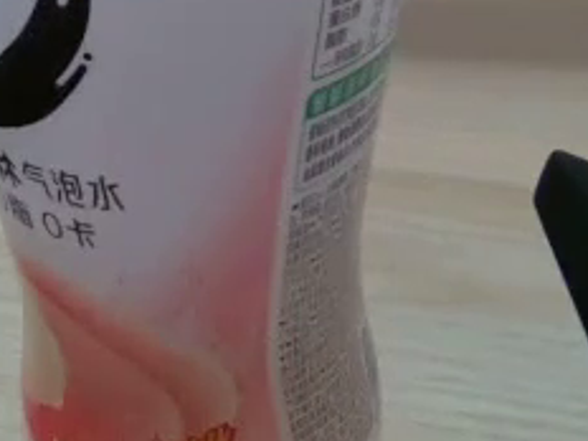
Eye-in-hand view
Q: What's the distance from my viewpoint to the bottle located at <178, 191>? Report lengths in cm. Tell me briefly.
A: Close to 9.3 centimeters.
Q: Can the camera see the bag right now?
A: No
